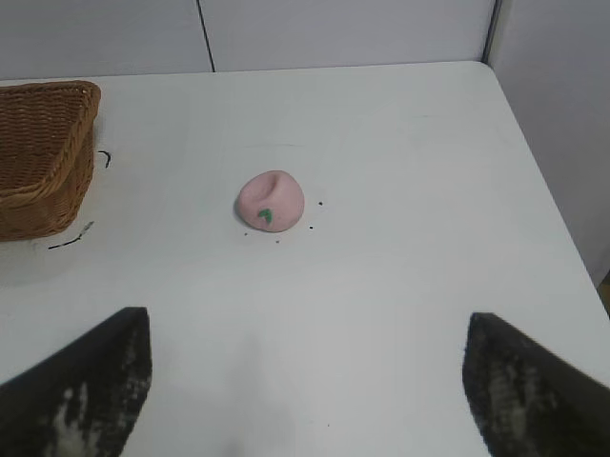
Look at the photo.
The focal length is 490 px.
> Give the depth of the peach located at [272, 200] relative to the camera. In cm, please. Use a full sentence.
Measured from the camera, the peach located at [272, 200] is 46 cm away.
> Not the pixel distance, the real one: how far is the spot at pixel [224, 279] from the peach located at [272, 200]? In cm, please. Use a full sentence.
The distance separating the spot at pixel [224, 279] and the peach located at [272, 200] is roughly 9 cm.
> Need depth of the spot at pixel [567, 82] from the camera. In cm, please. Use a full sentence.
The camera is separated from the spot at pixel [567, 82] by 69 cm.
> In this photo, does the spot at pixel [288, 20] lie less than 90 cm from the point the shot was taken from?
yes
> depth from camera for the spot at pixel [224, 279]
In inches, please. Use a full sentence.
In camera coordinates, the spot at pixel [224, 279] has a depth of 18 in.
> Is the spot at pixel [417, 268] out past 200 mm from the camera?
yes
